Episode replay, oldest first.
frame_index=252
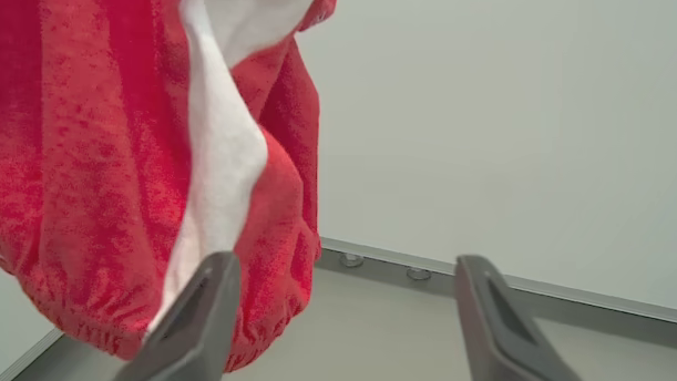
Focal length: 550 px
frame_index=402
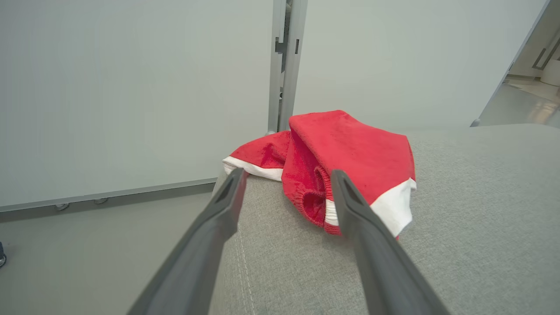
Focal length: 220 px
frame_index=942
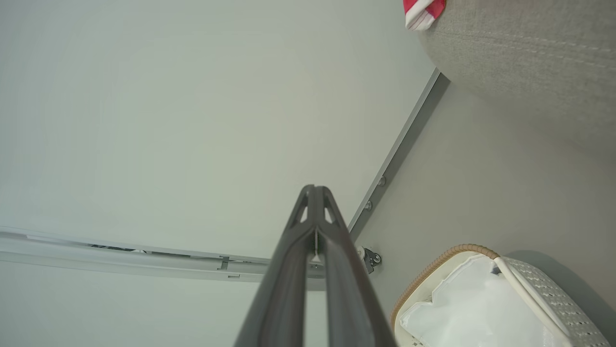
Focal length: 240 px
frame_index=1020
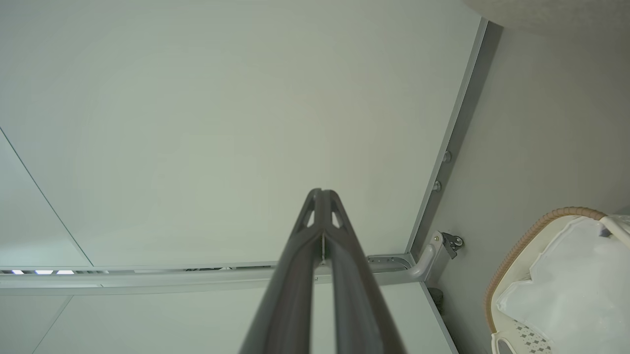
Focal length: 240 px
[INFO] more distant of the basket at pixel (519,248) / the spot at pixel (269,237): spot at pixel (269,237)
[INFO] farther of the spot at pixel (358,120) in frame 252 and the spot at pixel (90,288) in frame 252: spot at pixel (358,120) in frame 252
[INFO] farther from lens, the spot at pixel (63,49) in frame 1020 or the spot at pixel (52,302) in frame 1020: spot at pixel (52,302) in frame 1020
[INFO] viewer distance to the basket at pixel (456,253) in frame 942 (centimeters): 37
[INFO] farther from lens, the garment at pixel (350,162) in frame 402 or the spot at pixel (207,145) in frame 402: spot at pixel (207,145) in frame 402
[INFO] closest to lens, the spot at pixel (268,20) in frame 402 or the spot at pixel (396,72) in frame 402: spot at pixel (268,20) in frame 402
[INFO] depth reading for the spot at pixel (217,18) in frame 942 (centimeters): 48
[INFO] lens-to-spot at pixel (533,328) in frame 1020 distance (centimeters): 39
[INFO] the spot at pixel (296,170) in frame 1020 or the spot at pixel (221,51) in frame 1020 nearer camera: spot at pixel (221,51) in frame 1020
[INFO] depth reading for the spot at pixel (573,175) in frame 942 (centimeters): 35
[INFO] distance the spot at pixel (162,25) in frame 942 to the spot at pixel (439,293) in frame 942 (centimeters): 75
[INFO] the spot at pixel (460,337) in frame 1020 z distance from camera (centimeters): 72
